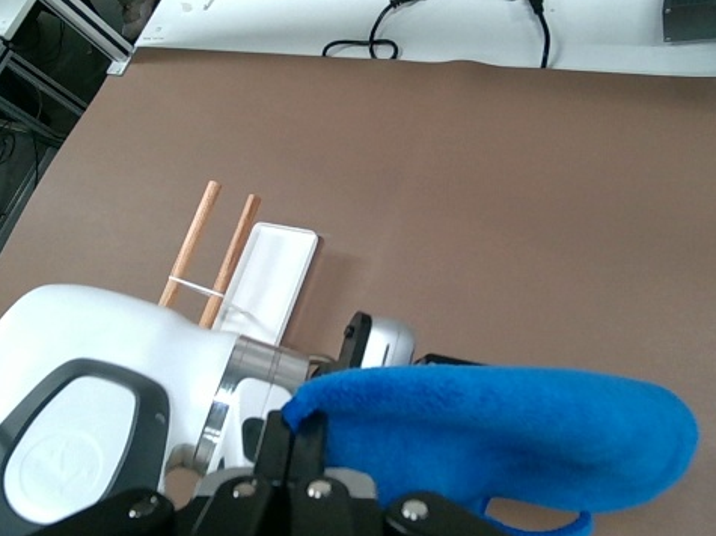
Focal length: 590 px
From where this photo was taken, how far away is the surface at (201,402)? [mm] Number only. 281
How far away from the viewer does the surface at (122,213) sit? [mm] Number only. 995
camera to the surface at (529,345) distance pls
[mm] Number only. 593
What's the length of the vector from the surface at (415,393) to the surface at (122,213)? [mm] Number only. 947
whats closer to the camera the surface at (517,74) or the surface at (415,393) surface at (415,393)
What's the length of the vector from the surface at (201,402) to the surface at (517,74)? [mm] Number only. 604
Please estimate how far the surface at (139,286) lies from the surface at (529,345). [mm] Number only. 598
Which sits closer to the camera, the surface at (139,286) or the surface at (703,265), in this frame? surface at (703,265)
